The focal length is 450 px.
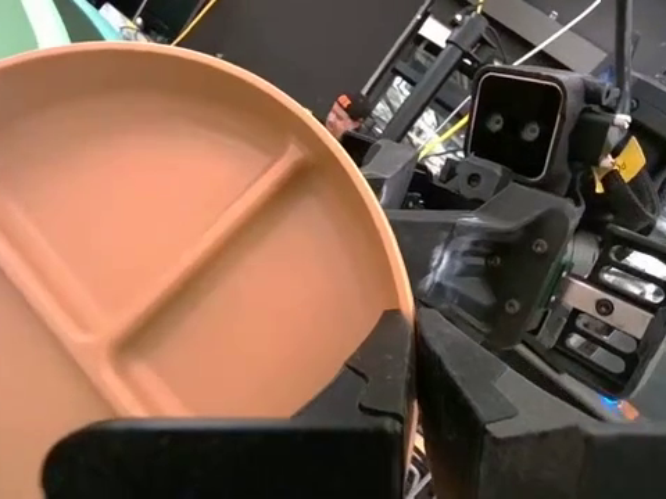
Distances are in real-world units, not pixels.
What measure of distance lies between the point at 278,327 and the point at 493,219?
85 mm

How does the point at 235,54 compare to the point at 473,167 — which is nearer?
the point at 473,167

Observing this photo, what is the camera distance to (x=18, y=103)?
135 millimetres

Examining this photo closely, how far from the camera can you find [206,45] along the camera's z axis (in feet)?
10.864

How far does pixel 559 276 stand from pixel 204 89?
0.141 meters

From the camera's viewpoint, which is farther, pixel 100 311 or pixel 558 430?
pixel 100 311

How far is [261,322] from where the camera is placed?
13.2cm

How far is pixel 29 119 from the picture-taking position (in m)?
0.139

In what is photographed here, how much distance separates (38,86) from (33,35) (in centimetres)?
15.5

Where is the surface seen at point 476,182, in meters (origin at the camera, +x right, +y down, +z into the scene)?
(0.067, -0.031, 0.204)

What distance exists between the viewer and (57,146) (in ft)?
0.464

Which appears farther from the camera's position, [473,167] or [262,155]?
[473,167]

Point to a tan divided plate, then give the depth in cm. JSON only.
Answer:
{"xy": [121, 236], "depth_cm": 13.9}

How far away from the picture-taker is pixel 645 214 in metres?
0.201

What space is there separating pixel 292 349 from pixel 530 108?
14.8 centimetres

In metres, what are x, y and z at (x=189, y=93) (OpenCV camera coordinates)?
(-0.042, -0.046, 0.135)

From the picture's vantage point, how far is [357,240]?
12.4 centimetres

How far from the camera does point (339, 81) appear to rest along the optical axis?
10.710 feet
